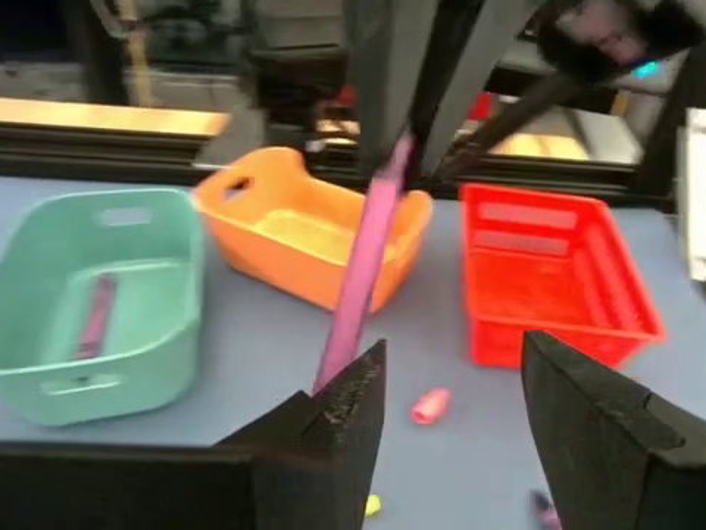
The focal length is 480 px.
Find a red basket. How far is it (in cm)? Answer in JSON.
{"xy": [553, 281], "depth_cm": 38.4}
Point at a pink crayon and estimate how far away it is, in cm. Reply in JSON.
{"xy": [430, 410], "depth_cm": 27.3}
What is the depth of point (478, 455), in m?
0.264
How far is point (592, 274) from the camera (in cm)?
35.9
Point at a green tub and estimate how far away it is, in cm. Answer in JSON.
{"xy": [119, 234], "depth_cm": 34.1}
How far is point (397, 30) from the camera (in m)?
0.114
